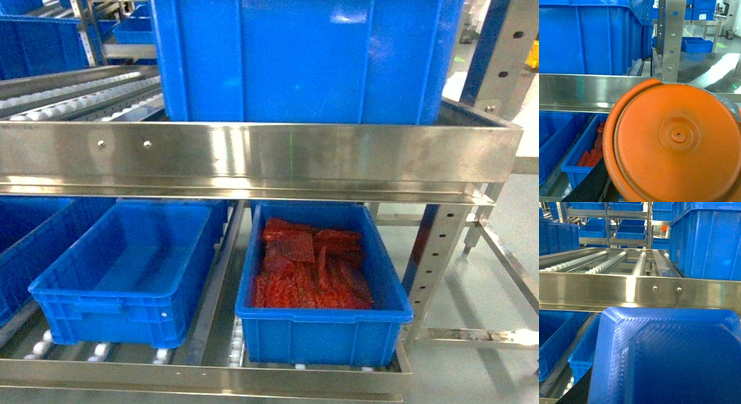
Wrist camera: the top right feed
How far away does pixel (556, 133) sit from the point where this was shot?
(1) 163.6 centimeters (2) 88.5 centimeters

2

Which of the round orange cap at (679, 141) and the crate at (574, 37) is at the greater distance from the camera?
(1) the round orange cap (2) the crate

2

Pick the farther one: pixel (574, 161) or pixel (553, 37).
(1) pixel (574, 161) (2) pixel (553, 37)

1

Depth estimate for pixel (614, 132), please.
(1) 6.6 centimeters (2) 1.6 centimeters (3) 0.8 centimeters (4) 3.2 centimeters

1

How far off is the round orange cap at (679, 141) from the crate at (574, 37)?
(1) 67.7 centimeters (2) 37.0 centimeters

2

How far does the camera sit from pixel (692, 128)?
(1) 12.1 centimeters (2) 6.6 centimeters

2

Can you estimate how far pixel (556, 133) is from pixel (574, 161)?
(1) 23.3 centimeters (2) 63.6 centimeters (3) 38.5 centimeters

1

